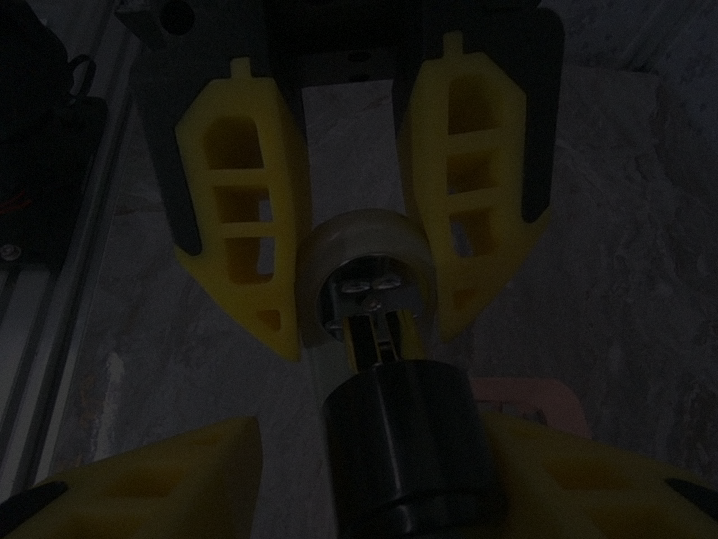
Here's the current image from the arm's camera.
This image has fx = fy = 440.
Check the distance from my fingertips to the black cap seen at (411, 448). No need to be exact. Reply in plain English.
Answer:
approx 3 centimetres
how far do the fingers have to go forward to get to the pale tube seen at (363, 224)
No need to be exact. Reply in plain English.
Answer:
3 centimetres forward.
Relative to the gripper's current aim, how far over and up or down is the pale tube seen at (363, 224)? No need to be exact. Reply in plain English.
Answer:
Move 0 centimetres left and 4 centimetres up.
